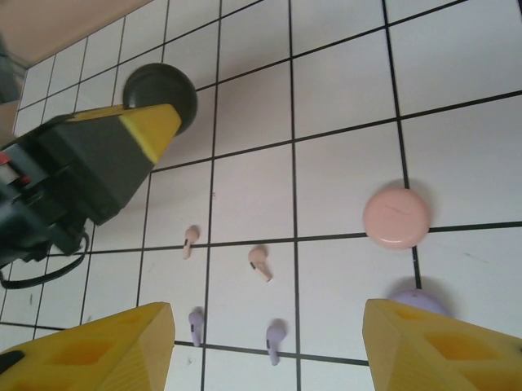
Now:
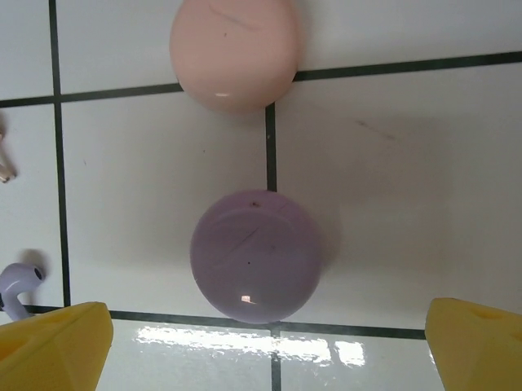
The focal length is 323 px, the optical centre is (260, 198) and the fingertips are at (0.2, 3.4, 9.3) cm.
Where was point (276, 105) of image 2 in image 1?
[418, 245]
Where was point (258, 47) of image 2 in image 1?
[409, 221]
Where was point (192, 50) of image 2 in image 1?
[376, 222]
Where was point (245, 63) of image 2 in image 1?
[403, 228]
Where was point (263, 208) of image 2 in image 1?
[418, 297]
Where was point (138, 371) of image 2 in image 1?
out of view
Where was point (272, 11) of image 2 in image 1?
[415, 206]
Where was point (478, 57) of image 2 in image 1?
out of view
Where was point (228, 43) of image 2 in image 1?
[394, 220]
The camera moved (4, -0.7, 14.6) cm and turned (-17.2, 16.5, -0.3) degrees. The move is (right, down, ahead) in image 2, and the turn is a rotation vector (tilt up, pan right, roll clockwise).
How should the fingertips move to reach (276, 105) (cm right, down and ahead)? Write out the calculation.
Match in image 1: (418, 245)
Lens distortion: small
With the camera's turn undone = (418, 245) rotated by (17.2, -16.5, 0.3) degrees = (314, 147)
Shift in y = 147 - 105 = 42 px
Pixels from centre = 147 - 198 = -51 px
Depth = (focal length * move down - pixels from centre * move ahead) / shift = (323 * (-0.7) - (-51) * 14.6) / 42 = (-226.1 - (-744.6)) / 42 = 518.5 / 42 = 12.3 cm
Right of the camera = (x - centre x) * depth / focal length = (276 - 260) * 12.3 / 323 = 0.6 cm
Down from the camera = (y - centre y) * depth / focal length = (105 - 198) * 12.3 / 323 = -3.5 cm
From the fingertips = (right, down, depth) - fingertips = (0.6, -3.5, 12.3) - (0.2, 3.4, 9.3) = (0.4, -6.9, 3.0) cm
Between the fingers? no
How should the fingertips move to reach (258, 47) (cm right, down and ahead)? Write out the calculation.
Match in image 1: (409, 221)
Lens distortion: small
With the camera's turn undone = (409, 221) rotated by (17.2, -16.5, 0.3) degrees = (309, 125)
Shift in y = 125 - 47 = 78 px
Pixels from centre = 125 - 198 = -73 px
Depth = (focal length * move down - pixels from centre * move ahead) / shift = (323 * (-0.7) - (-73) * 14.6) / 78 = (-226.1 - (-1065.8)) / 78 = 839.7 / 78 = 10.8 cm
Right of the camera = (x - centre x) * depth / focal length = (258 - 260) * 10.8 / 323 = -0.1 cm
Down from the camera = (y - centre y) * depth / focal length = (47 - 198) * 10.8 / 323 = -5.0 cm
From the fingertips = (right, down, depth) - fingertips = (-0.1, -5.0, 10.8) - (0.2, 3.4, 9.3) = (-0.3, -8.4, 1.5) cm
Between the fingers? no
